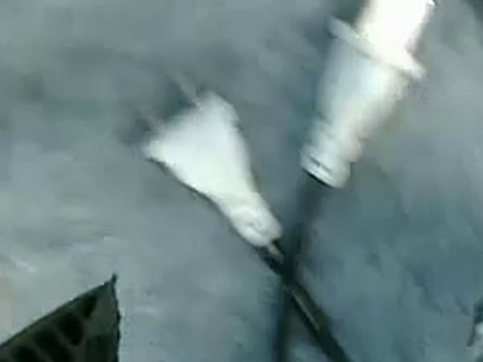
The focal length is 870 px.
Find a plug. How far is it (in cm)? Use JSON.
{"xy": [372, 66], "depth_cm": 23.4}
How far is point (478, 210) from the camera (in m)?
0.24
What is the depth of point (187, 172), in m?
0.24
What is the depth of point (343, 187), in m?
0.24
